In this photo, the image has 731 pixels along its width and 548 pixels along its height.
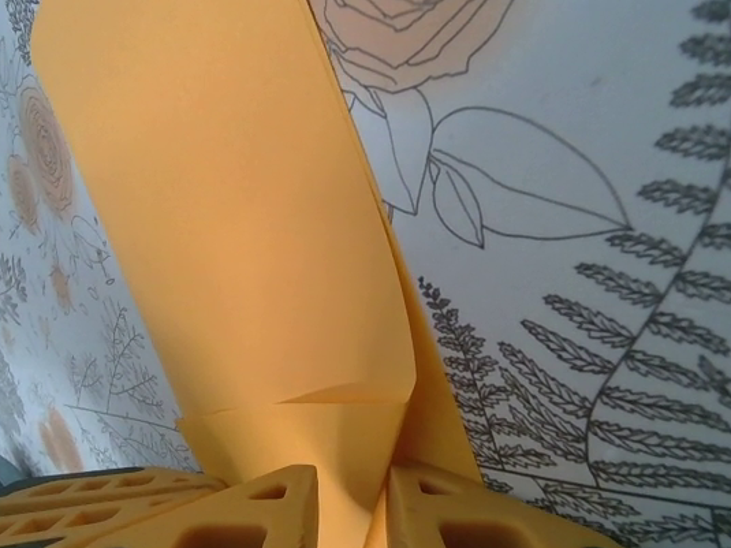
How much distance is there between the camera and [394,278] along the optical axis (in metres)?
0.080

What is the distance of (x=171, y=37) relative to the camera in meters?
0.102

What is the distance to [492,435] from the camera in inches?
2.96

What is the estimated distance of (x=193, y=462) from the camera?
0.155m

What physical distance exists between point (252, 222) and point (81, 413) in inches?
7.05

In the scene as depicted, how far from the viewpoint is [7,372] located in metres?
0.329

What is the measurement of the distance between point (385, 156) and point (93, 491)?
124 millimetres

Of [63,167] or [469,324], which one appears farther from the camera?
[63,167]

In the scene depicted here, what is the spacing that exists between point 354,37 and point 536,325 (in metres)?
0.045

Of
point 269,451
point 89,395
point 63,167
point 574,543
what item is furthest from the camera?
point 89,395

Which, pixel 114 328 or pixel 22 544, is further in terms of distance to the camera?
pixel 114 328

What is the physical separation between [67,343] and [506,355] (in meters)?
0.200

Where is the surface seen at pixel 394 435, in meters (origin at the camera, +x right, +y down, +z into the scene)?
(0.005, 0.026, 0.087)

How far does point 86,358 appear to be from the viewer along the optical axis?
20.1cm

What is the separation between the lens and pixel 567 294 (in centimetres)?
6.2

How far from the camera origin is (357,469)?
0.097 meters

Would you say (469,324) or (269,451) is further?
(269,451)

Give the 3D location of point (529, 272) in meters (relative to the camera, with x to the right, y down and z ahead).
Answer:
(0.020, 0.000, 0.065)

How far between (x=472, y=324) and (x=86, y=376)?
7.35 inches

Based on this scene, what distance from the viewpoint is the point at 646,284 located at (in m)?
0.056

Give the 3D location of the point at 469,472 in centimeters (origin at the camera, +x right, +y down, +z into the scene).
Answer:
(1.6, 3.0, 8.0)

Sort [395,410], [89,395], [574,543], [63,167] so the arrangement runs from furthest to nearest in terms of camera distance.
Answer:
1. [89,395]
2. [63,167]
3. [395,410]
4. [574,543]

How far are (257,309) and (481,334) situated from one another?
0.169ft
